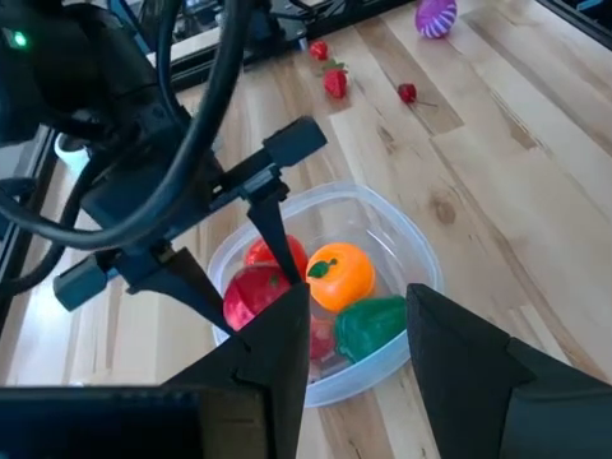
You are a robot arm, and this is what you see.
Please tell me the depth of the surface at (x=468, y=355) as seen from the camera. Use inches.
2.7 inches

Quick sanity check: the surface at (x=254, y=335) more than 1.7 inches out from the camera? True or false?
true

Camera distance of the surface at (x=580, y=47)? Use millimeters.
450 millimeters

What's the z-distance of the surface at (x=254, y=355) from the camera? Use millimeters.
68 millimeters

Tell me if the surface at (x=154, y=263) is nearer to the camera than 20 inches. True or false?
true

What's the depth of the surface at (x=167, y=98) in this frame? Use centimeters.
21.0 centimeters

